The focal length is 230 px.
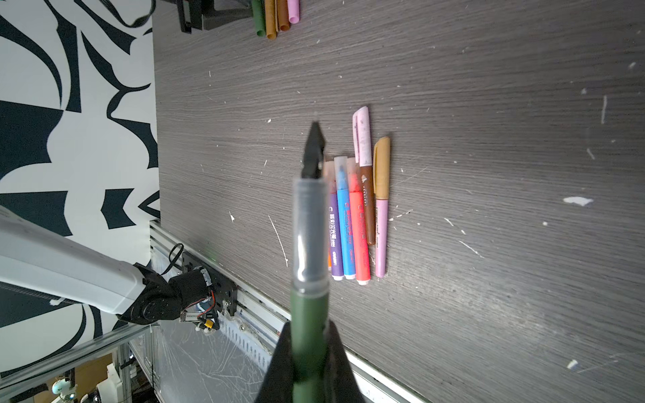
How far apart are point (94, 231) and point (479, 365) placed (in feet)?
2.579

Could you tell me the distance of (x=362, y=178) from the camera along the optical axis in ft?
0.794

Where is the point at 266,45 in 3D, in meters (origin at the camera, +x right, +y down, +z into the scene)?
(-0.060, -0.210, 0.321)

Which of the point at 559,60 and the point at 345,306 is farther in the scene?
the point at 345,306

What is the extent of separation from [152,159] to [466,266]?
745 millimetres

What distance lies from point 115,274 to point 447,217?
43.0 cm

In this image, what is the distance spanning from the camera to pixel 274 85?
1.050 feet

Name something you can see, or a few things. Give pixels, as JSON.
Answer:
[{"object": "uncapped green pen", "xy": [309, 306]}]

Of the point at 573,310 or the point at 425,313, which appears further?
the point at 425,313

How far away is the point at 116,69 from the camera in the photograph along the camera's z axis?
0.542 meters

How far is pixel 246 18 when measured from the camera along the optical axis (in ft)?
1.113

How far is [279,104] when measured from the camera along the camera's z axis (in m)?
0.317

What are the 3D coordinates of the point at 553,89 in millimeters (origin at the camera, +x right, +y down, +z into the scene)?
(175, -76, 161)

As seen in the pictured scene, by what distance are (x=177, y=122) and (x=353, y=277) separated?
486mm

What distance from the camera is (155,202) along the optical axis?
66.4 cm

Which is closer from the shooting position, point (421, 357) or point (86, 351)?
point (421, 357)

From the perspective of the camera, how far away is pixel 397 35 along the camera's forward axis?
21.8cm

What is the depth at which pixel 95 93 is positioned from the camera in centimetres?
52.2
